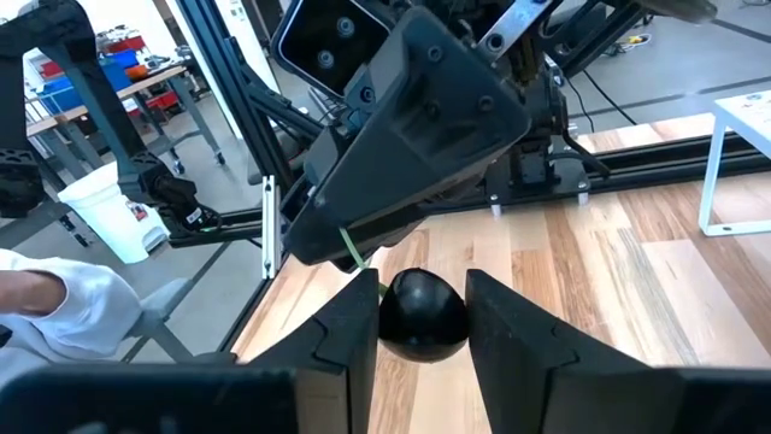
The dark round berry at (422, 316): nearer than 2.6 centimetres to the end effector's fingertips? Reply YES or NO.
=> YES.
